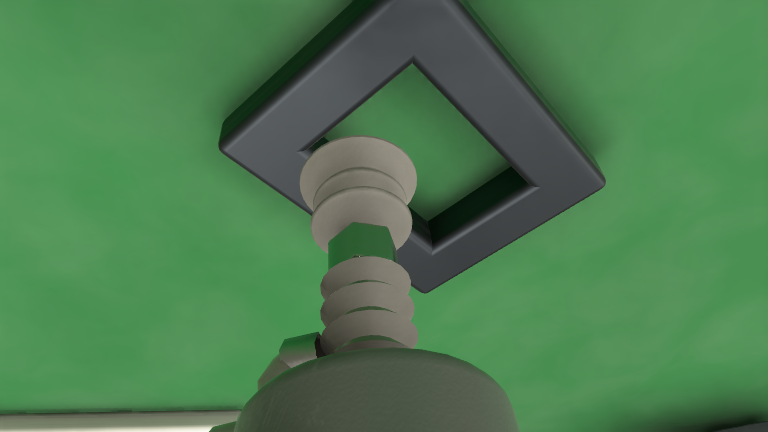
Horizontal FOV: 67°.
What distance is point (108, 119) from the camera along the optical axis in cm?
17.9

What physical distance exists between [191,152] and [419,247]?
0.273 ft

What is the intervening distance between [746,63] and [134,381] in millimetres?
281

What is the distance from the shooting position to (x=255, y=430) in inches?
2.77

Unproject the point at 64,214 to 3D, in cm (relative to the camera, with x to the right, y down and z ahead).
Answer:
(-11.2, -0.1, 20.4)

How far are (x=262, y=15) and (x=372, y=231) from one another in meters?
0.085

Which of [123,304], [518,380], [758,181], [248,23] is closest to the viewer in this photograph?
[248,23]

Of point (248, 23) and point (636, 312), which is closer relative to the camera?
point (248, 23)

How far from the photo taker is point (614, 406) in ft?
1.093

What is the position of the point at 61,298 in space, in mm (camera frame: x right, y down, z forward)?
(-129, 33, 234)

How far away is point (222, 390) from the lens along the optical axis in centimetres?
29.0

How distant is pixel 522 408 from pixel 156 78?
0.847ft

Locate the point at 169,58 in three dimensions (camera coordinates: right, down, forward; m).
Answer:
(-0.061, -0.045, 0.167)

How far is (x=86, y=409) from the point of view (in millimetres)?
292

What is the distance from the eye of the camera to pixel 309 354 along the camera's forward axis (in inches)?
3.66

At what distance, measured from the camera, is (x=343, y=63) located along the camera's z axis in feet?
0.508

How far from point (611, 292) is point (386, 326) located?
19.7 centimetres

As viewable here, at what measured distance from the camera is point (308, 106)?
0.535ft

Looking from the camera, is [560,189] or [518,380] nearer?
[560,189]

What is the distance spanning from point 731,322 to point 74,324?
30.1 cm

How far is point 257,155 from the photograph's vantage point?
0.568 ft

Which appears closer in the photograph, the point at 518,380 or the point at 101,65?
the point at 101,65

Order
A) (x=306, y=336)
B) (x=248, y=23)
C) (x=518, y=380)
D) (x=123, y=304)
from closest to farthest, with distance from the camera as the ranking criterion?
(x=306, y=336) < (x=248, y=23) < (x=123, y=304) < (x=518, y=380)
